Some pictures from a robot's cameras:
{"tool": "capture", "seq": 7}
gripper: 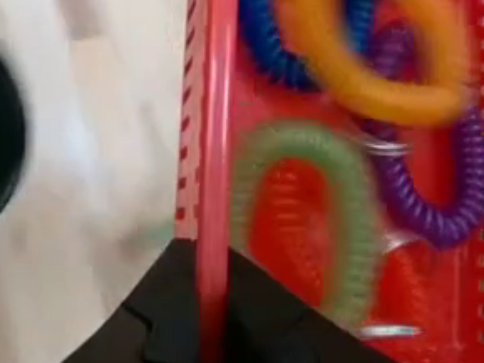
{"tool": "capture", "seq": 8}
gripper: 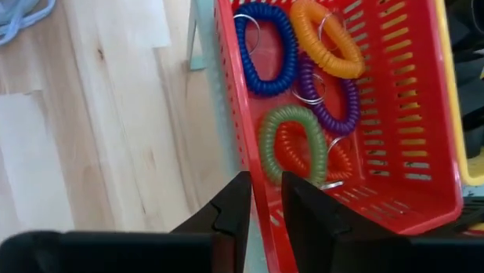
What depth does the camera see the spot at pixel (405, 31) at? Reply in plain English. About 14 centimeters from the camera.
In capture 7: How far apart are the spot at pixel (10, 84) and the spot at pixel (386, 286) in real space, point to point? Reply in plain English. About 20 centimeters apart.
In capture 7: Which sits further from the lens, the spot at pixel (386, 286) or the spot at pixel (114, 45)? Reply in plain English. Looks like the spot at pixel (114, 45).
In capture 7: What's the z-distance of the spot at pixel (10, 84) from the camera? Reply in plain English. 27 centimeters.
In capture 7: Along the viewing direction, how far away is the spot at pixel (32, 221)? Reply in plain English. The depth is 40 centimeters.
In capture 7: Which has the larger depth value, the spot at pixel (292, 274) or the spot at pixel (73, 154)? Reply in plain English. Farther: the spot at pixel (73, 154)
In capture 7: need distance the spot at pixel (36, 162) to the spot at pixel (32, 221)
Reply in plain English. My estimate is 5 centimeters.
